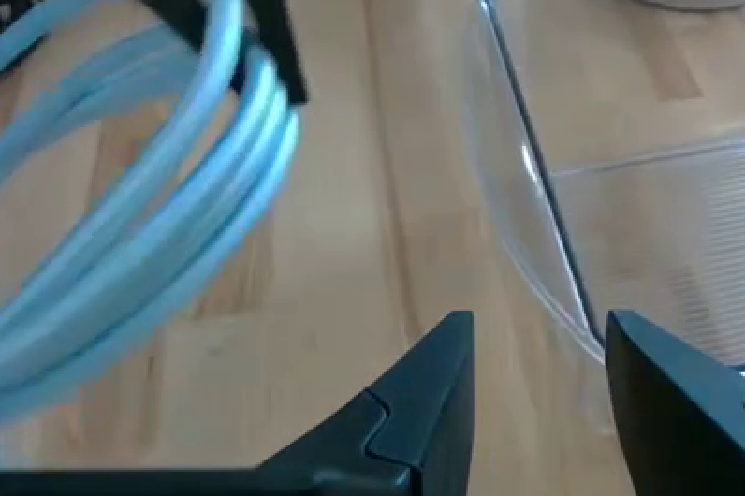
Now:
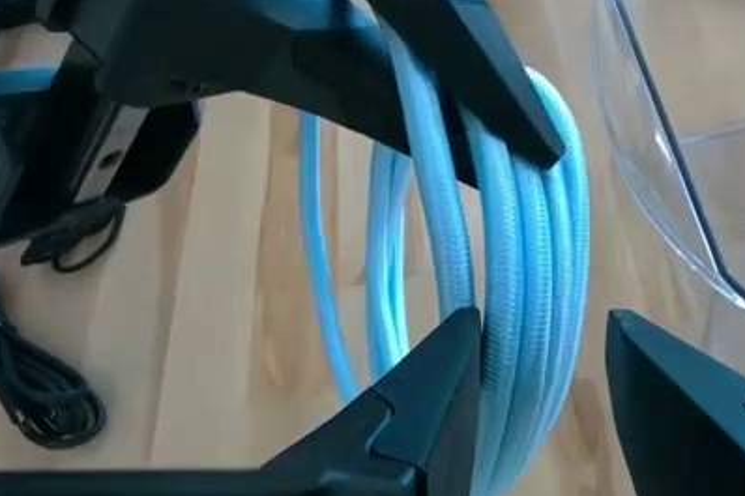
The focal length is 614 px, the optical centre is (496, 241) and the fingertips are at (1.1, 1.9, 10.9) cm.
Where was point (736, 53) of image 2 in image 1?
[615, 87]
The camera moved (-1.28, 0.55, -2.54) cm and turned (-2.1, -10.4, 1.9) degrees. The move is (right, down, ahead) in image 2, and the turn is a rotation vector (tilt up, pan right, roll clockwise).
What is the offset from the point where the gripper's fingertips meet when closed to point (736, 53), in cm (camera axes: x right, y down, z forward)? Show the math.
Match in image 1: (615, 87)
Lens distortion: small
Corrected for the turn = (615, 87) rotated by (2.1, 10.4, -1.9) degrees = (732, 48)
Shift in y = 48 - 53 = -5 px, too small to triangulate
Estimated depth ≈ 32.2 cm
Right of the camera ≈ 12.7 cm
Down from the camera ≈ -10.0 cm
Offset = (right, down, depth) - fingertips = (12.7, -10.0, 32.2) - (1.1, 1.9, 10.9) = (11.6, -11.9, 21.3) cm
If I closed now, would that point be between the fingertips? no
